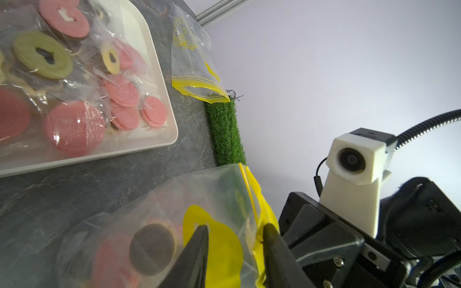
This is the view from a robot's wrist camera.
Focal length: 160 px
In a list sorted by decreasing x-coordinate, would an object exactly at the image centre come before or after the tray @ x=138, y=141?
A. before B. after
A

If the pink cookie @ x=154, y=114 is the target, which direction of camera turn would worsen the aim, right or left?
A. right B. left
A

